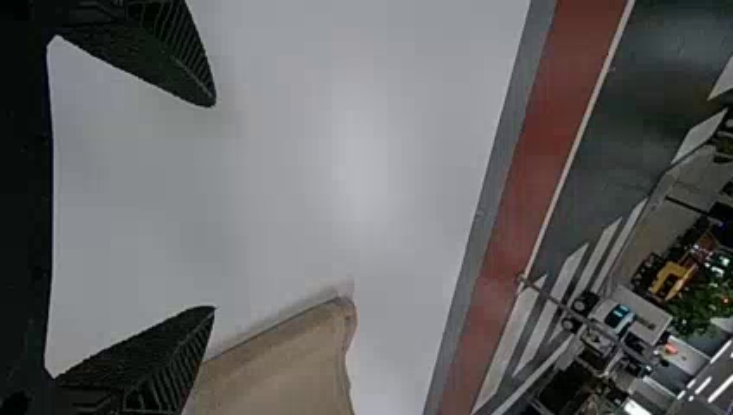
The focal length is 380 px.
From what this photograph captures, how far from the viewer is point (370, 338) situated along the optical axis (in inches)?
19.85

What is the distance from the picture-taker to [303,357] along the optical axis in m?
0.38

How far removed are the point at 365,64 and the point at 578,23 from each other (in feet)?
7.38

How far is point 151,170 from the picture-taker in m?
0.23

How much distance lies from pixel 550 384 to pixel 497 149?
26.145ft

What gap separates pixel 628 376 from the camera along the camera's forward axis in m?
9.22

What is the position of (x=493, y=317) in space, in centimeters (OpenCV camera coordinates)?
(119.4, 104.8, 351.2)

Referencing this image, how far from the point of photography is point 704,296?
840.1 centimetres

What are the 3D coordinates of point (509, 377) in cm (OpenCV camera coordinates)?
(200.5, 242.0, 523.5)

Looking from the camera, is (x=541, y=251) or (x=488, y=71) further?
(x=541, y=251)

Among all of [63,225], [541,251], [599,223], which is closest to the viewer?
[63,225]

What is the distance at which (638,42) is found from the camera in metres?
2.67

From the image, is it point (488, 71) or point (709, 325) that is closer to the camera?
point (488, 71)

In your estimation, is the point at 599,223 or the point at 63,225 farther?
the point at 599,223

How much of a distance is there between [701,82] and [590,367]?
5865 millimetres

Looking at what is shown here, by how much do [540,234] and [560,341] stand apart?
4.31 metres

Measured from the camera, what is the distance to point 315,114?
29.2cm

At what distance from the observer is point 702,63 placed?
4.01 meters

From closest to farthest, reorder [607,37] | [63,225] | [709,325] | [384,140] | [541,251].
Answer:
1. [63,225]
2. [384,140]
3. [607,37]
4. [541,251]
5. [709,325]

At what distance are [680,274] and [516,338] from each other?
17.829 feet

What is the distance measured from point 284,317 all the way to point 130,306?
0.14 meters

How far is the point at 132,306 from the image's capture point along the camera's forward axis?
266 millimetres

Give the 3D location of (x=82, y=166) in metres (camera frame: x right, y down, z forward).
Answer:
(-0.160, -0.022, 0.208)
